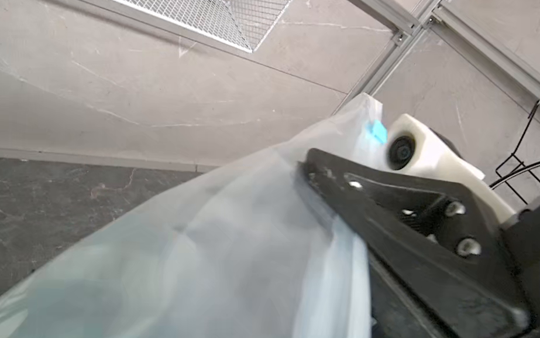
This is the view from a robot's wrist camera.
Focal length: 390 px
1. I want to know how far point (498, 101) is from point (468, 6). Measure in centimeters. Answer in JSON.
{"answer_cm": 18.5}
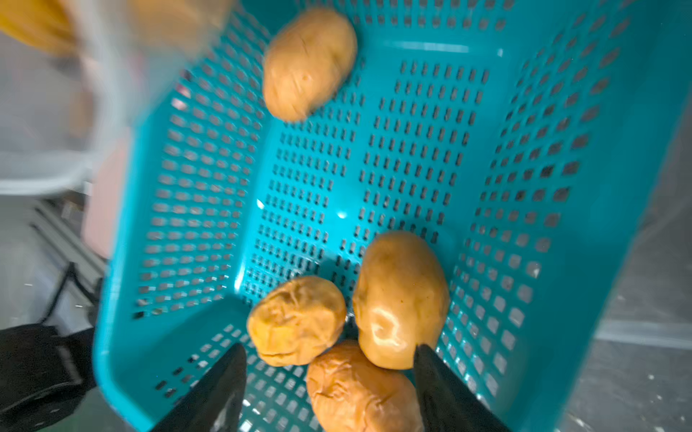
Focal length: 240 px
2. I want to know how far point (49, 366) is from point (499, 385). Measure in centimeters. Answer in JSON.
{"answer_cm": 38.6}
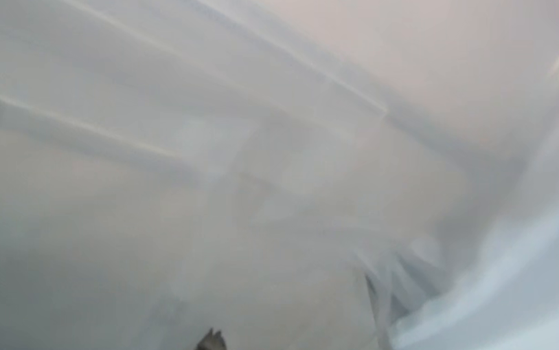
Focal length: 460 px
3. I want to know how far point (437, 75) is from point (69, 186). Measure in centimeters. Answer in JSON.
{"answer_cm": 48.9}
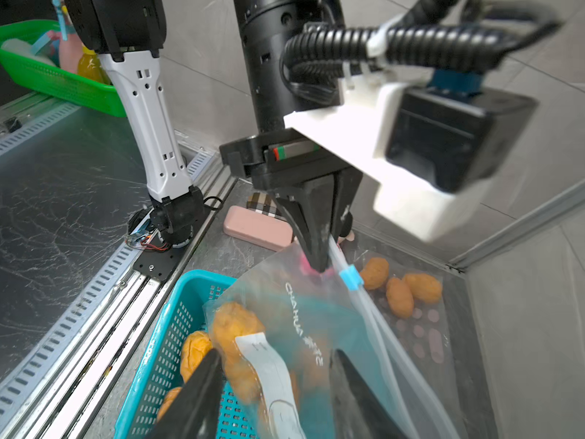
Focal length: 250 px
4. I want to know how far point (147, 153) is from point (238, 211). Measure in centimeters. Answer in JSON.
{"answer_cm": 25.4}
